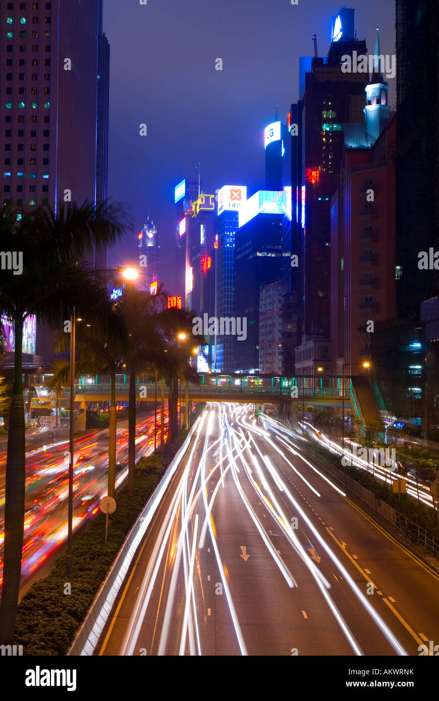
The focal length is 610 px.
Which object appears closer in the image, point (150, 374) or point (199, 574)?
point (199, 574)

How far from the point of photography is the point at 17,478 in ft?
38.6

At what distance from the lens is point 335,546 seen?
23.8m

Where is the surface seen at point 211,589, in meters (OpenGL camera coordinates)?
(-0.24, -7.23, -18.33)

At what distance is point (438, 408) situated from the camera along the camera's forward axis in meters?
56.9

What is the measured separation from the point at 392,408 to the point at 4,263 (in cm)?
6102

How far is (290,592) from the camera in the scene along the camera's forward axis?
18.2m

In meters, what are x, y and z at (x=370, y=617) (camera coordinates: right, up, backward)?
(4.01, -7.12, -16.19)

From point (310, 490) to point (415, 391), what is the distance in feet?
93.9

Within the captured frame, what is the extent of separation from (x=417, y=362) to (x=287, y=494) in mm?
31851

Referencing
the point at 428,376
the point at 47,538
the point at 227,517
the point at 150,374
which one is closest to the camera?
the point at 47,538

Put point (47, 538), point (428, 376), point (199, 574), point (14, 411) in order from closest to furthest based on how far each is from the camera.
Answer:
point (14, 411)
point (199, 574)
point (47, 538)
point (428, 376)

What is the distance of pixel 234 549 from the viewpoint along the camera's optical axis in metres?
23.2

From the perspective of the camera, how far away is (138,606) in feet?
54.5

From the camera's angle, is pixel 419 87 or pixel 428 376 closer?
pixel 428 376

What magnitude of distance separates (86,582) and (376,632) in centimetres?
753

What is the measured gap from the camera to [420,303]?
235 ft

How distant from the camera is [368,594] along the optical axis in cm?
1816

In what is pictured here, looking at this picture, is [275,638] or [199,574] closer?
[275,638]

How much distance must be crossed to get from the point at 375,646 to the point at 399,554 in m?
9.51

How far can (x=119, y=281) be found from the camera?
2169 centimetres

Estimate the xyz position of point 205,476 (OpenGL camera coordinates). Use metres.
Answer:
(-0.95, -8.64, -41.50)
